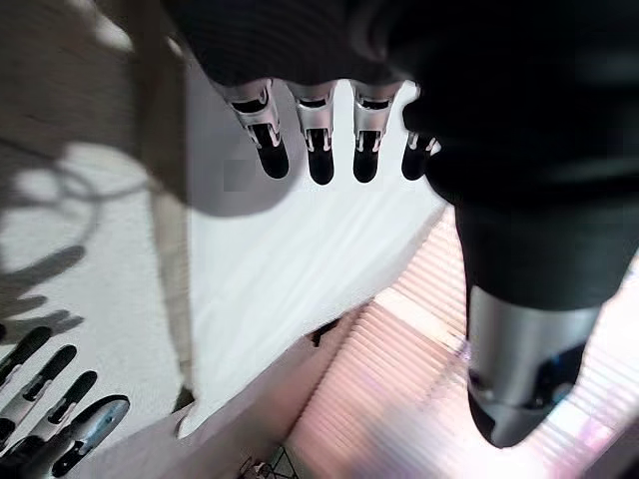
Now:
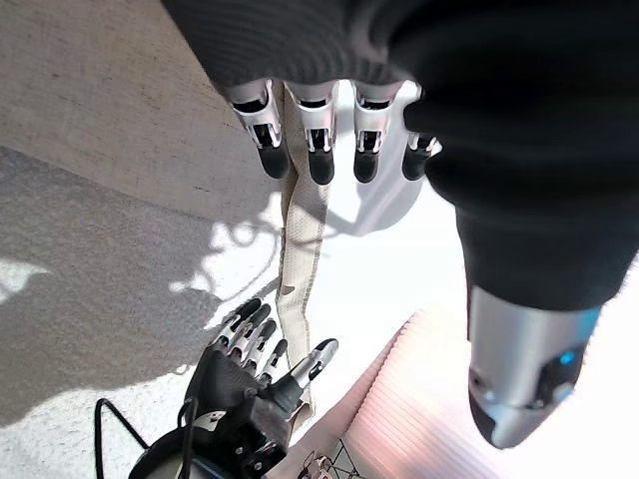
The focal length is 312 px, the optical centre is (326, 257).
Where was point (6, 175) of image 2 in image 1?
out of view
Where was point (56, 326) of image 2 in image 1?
out of view
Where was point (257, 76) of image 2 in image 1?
on the gripper
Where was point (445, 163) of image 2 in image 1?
on the gripper
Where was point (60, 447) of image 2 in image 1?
out of view
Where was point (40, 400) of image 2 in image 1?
out of view
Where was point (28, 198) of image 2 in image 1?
out of view
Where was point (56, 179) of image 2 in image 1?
out of view
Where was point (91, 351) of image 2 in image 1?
out of view
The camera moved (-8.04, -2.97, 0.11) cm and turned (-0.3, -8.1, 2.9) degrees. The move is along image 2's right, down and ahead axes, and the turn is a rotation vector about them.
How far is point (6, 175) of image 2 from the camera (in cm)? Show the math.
Same point in image 1: out of view, so can't triangulate
Estimated depth ~ 20.3 cm
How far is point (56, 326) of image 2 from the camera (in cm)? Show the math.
Same point in image 1: out of view, so can't triangulate
Estimated depth ~ 25.7 cm
